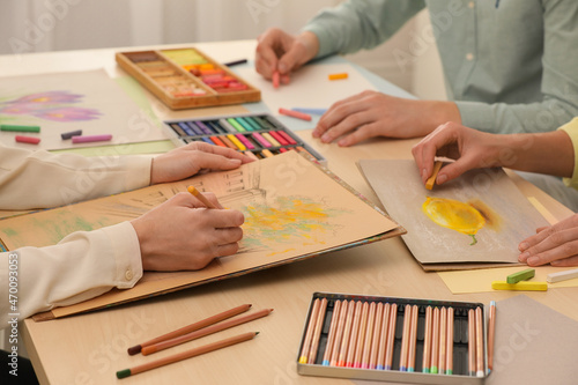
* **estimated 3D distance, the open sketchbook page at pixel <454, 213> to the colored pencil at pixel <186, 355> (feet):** 1.5
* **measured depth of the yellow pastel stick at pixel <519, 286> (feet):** 4.1
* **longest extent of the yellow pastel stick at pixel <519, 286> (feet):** 0.2
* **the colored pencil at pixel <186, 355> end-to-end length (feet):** 0.5
